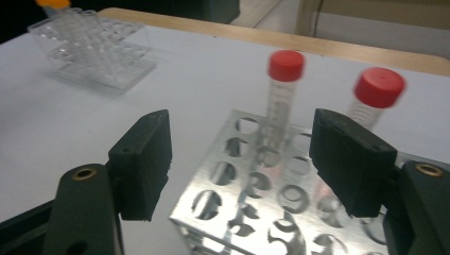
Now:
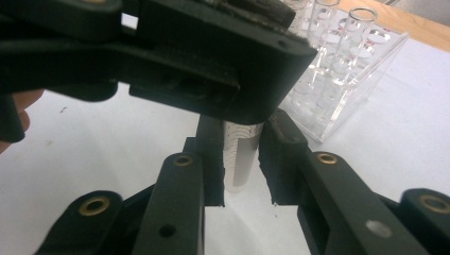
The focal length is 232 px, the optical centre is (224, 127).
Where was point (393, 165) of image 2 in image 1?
[163, 91]
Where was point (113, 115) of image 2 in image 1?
out of view
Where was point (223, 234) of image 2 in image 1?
[55, 148]
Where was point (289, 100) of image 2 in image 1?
[100, 74]
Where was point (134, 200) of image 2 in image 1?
on the gripper
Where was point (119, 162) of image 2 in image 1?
out of view
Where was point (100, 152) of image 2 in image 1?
out of view
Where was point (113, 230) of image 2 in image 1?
on the gripper
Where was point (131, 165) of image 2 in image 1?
out of view
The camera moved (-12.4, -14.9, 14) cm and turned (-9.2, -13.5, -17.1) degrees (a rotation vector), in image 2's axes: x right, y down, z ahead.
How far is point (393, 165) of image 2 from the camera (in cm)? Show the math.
Same point in image 1: (163, 91)
Lens distortion: small
Without the rotation = (163, 91) rotated by (9.2, 13.5, 17.1) degrees = (236, 45)
Shift in x = 236 - 393 = -157 px
Pixels from centre = 236 - 224 = 12 px
Depth = (focal length * move right - pixels from centre * move ahead) / shift = (232 * (-12.4) - 12 * 14) / (-157) = (-2876.8 - 168) / (-157) = -3044.8 / (-157) = 19.4 cm
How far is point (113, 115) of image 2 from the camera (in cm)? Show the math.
Same point in image 1: out of view, so can't triangulate
Depth ~ 23.4 cm
